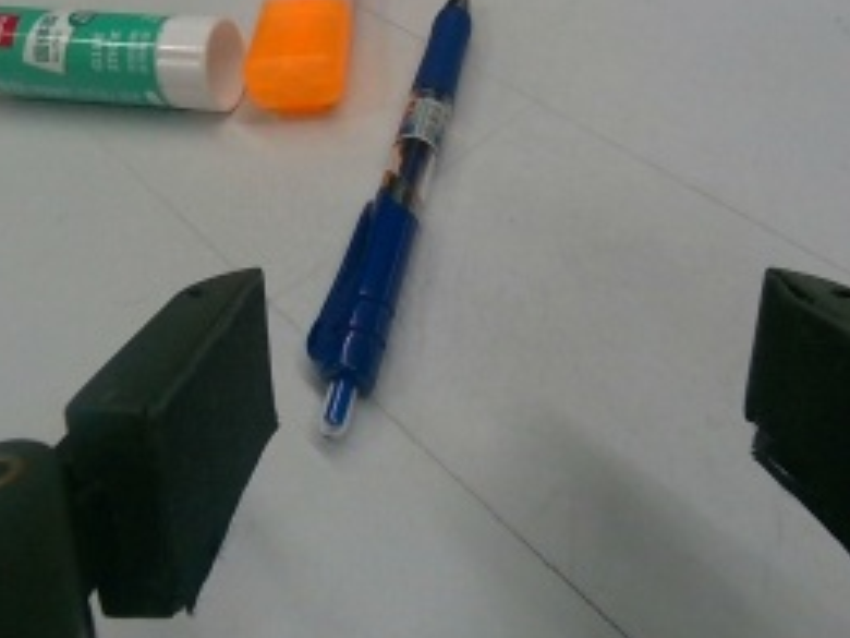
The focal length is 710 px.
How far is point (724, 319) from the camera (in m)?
0.15
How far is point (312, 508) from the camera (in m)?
0.13
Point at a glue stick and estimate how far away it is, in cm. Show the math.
Position in the image: (27, 53)
Endpoints: (66, 99), (71, 10)
Apparent size = sqrt((71 - 66)**2 + (99 - 10)**2) = 89 px
True size ~ 2.4 cm
Depth = focal length * true size / apparent size = 710 * 2.4 / 89 = 19.1 cm
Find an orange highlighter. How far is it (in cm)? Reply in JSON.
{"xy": [302, 44], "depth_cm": 19.1}
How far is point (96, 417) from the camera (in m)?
0.06
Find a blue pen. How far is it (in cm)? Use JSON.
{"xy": [348, 332], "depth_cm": 14.5}
